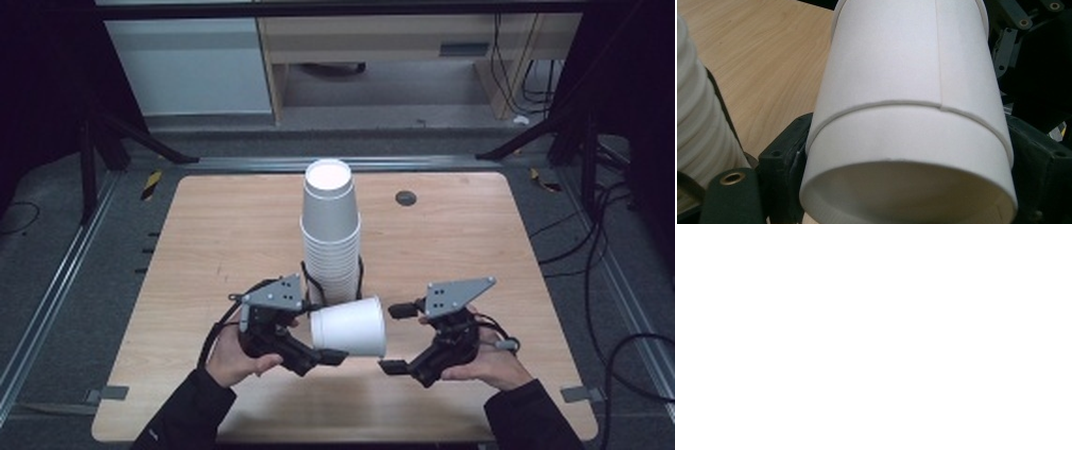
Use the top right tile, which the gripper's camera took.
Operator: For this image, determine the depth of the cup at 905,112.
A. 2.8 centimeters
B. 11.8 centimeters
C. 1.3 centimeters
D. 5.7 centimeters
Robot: D.
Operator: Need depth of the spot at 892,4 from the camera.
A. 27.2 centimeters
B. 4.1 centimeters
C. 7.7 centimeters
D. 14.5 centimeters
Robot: C.
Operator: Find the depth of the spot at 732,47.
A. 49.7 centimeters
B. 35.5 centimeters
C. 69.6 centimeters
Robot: B.
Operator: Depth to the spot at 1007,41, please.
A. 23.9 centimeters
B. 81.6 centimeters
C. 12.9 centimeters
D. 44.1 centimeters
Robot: C.
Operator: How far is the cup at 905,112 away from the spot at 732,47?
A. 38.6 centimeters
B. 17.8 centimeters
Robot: A.
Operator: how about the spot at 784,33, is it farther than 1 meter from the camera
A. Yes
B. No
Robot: B.
